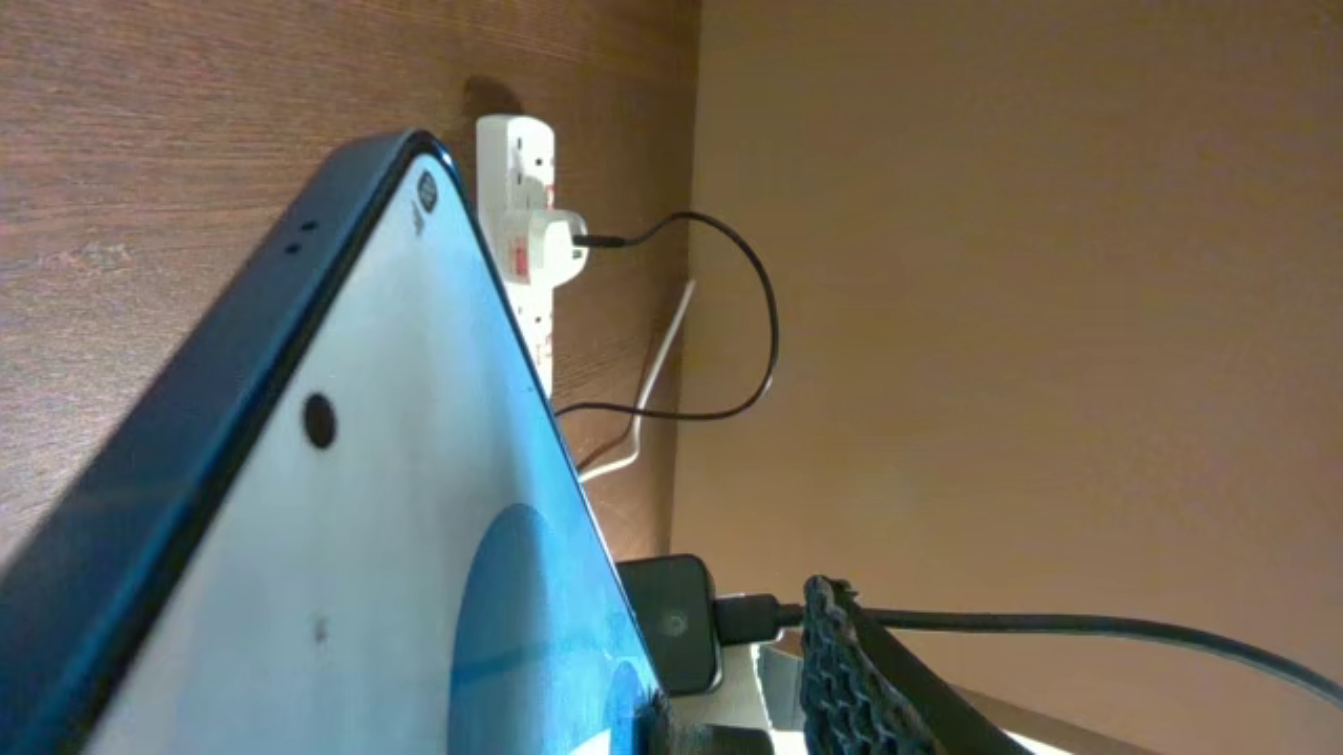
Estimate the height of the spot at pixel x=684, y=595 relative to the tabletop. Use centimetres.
~22.6 cm
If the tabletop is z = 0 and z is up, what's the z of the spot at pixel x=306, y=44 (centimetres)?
~0.0 cm
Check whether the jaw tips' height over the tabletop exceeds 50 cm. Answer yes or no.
No
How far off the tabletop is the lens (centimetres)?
~28.6 cm
